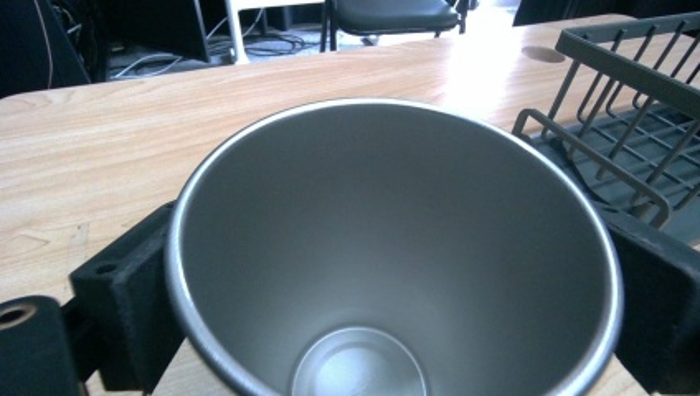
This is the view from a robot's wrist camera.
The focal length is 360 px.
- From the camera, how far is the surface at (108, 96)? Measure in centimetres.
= 31.4
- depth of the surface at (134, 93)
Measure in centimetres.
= 32.1
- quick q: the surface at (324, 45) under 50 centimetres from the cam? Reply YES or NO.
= NO
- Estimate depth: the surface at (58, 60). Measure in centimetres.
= 105.6
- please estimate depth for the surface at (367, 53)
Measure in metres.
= 0.403
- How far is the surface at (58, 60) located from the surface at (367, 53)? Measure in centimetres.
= 112.7
